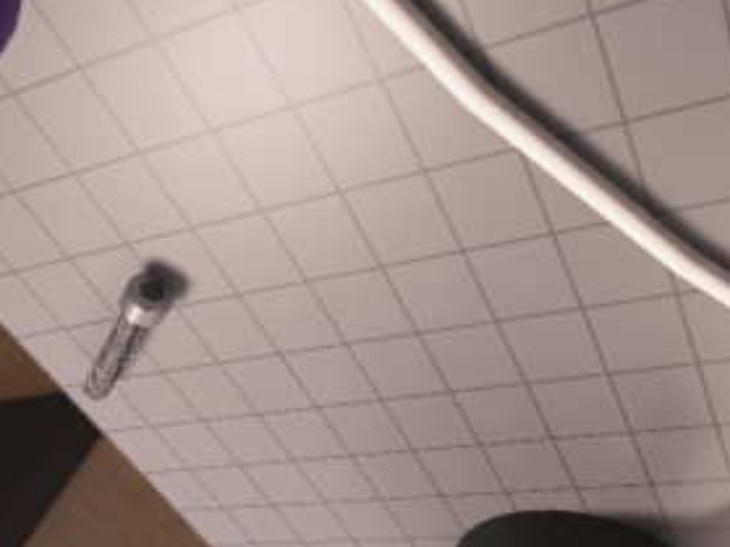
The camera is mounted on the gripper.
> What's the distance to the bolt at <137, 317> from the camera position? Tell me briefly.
Maybe 224 millimeters.
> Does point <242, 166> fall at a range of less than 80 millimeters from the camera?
No.
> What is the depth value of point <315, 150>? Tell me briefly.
187 millimeters.
